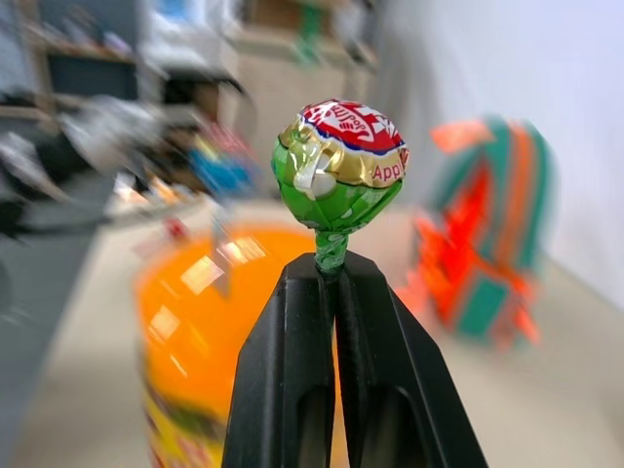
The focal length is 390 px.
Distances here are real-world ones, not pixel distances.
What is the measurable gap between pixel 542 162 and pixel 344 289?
1.436 ft

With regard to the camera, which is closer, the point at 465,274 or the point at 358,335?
the point at 358,335

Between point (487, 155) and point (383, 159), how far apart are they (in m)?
0.433

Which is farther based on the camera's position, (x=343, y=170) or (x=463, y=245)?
(x=463, y=245)

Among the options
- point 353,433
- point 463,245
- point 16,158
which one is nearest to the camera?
point 353,433

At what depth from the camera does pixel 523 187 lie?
0.422m

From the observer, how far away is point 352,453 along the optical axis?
0.212 feet

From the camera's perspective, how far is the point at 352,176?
0.075 meters

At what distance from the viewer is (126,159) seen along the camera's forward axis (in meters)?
0.369

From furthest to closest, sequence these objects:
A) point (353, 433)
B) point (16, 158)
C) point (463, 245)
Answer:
point (463, 245), point (16, 158), point (353, 433)

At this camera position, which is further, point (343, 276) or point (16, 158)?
point (16, 158)

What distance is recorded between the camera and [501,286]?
1.480ft

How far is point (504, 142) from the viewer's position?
0.442 metres

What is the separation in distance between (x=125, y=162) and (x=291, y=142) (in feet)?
1.116

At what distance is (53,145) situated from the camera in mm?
354

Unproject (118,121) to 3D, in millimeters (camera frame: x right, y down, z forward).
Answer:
(-175, -105, 358)

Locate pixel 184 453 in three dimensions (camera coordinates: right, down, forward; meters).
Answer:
(-0.058, 0.107, 0.184)

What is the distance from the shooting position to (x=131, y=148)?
36.3cm

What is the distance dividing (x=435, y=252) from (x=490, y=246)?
0.094 meters

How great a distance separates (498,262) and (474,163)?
0.131 meters

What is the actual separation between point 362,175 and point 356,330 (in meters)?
0.029

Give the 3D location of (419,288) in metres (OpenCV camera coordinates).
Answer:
(0.155, 0.074, 0.519)

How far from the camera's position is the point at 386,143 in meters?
0.079
